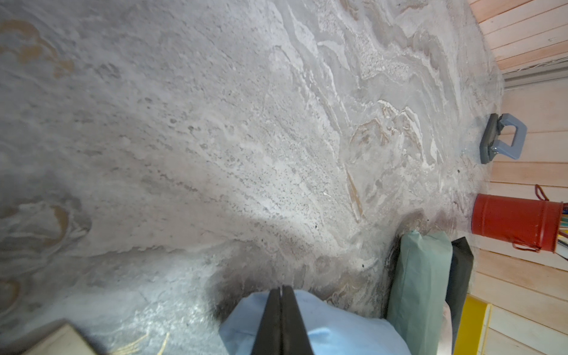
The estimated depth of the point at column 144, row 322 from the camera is ten centimetres.
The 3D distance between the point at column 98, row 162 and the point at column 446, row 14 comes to thirty-nine centimetres.
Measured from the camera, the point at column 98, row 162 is eight centimetres away.
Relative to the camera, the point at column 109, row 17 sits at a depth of eight centimetres.
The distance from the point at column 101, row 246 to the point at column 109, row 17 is nine centimetres.
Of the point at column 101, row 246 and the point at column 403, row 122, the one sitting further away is the point at column 403, row 122.
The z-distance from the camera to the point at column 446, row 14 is twenty-seven centimetres.
